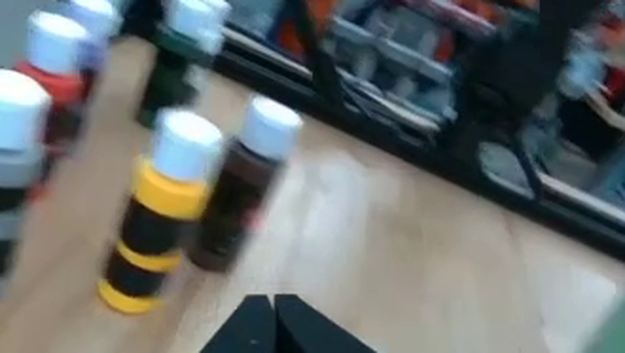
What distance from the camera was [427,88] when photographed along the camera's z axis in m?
2.360

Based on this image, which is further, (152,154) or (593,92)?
(593,92)

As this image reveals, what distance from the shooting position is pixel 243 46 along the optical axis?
0.705 metres

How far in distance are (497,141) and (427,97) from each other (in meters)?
1.740

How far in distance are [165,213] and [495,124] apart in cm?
44.9

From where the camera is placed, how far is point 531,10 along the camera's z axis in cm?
57.1

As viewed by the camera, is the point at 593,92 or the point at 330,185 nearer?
the point at 330,185

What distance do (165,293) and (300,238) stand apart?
13.2 centimetres

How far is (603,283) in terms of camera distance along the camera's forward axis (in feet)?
1.945

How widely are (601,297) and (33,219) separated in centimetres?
47.4

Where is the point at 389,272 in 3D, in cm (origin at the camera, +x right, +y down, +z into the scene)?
(5.2, 6.7, 44.1)

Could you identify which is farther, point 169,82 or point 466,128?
point 466,128

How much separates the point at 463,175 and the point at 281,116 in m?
0.371

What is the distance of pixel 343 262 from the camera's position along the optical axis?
1.389 feet

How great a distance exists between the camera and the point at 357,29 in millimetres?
2325

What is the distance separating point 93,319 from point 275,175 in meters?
0.118

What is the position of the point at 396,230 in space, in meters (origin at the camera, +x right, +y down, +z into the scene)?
(0.064, 0.043, 0.503)

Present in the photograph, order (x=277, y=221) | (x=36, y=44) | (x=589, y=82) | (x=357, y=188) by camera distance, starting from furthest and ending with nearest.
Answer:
(x=589, y=82)
(x=357, y=188)
(x=277, y=221)
(x=36, y=44)

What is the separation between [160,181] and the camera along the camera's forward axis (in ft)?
0.848

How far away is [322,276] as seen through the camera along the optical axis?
397mm

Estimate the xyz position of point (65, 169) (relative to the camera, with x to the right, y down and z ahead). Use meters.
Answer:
(-0.154, -0.005, 0.366)

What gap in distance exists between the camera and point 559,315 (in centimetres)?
50.1

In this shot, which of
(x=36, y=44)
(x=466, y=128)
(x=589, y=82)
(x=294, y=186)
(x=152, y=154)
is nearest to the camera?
(x=152, y=154)
